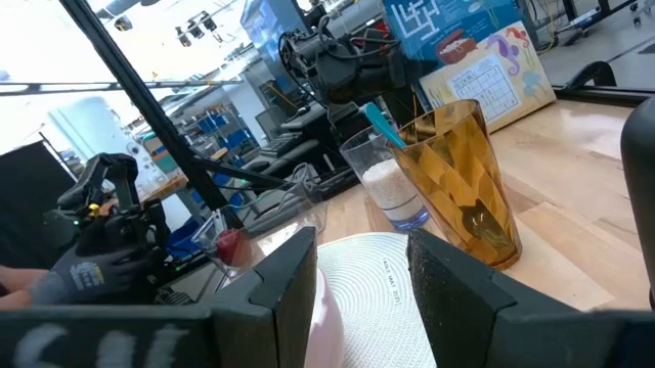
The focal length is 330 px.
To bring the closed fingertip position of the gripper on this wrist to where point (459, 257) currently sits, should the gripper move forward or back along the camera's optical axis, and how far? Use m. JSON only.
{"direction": "back", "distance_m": 0.027}

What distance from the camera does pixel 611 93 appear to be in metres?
0.505

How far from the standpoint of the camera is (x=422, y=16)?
0.527 metres

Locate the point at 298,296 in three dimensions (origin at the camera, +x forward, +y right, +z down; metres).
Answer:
(0.075, -0.008, 0.025)

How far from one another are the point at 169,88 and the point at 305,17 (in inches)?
173.50

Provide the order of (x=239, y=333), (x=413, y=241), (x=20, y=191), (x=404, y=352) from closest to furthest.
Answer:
(x=239, y=333) → (x=413, y=241) → (x=404, y=352) → (x=20, y=191)

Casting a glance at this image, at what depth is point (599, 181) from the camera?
1.186 ft

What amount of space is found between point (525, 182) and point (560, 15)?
506.1 cm

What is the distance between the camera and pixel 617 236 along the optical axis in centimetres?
28.9

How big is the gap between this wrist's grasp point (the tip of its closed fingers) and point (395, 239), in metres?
0.379

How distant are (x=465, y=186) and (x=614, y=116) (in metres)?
0.341

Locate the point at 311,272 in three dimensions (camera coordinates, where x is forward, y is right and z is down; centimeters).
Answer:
(9.3, -0.6, 2.4)

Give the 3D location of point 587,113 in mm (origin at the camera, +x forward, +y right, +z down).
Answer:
(507, 391, -112)

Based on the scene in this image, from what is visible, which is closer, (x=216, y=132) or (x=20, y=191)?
(x=20, y=191)

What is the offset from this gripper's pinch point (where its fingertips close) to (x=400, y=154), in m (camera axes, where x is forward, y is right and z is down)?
(0.191, 0.049, -0.047)

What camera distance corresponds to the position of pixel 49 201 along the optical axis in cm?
249.8

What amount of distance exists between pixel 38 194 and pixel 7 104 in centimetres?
204.9

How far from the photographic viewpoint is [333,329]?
0.889ft

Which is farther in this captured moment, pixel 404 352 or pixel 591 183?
pixel 591 183

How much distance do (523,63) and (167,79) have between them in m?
5.164

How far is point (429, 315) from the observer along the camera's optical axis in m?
0.088

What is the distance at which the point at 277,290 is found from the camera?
0.213 ft

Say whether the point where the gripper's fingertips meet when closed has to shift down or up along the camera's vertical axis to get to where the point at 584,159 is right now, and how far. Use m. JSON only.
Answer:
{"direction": "up", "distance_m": 0.052}

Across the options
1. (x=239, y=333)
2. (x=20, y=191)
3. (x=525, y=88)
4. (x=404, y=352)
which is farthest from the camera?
(x=20, y=191)

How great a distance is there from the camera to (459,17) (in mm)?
528

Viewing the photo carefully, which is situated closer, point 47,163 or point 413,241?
point 413,241

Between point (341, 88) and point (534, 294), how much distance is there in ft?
1.731
